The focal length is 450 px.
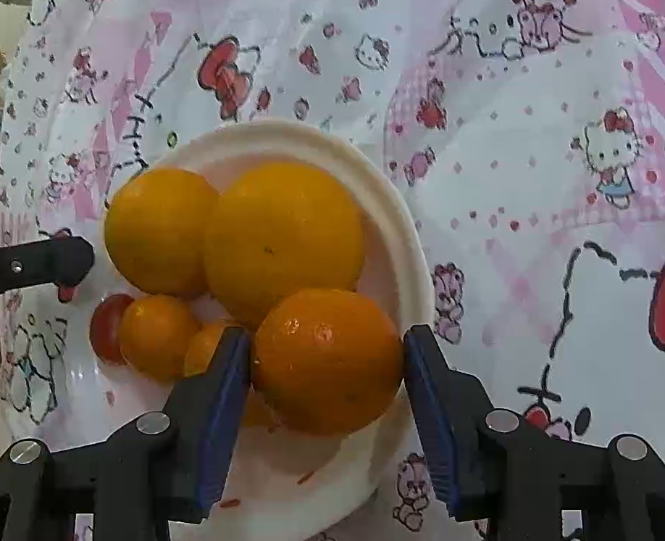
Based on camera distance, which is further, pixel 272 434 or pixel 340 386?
pixel 272 434

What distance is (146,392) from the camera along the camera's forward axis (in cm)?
21.5

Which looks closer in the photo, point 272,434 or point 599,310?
point 599,310

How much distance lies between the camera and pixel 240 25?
0.801 feet

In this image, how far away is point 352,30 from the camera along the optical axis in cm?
19.9

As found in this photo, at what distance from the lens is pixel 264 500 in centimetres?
16.5

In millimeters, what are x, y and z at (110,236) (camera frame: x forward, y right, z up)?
(189, -103, 14)

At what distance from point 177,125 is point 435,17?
160mm

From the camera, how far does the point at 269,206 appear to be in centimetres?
15.1

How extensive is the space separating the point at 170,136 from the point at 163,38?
0.299ft

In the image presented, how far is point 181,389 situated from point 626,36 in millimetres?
204

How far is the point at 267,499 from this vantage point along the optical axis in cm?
16.5

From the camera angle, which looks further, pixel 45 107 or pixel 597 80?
pixel 45 107

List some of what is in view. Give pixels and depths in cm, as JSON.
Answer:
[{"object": "white plate", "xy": [403, 251], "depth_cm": 15.7}, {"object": "red tomato", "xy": [110, 327], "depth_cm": 20.6}, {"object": "orange", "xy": [327, 360], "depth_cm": 10.9}]

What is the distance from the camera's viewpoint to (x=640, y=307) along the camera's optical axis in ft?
0.394

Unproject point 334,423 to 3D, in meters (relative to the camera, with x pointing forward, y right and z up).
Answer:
(0.113, 0.001, -0.041)

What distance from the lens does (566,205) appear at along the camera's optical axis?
142mm

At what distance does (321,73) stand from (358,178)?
0.071m
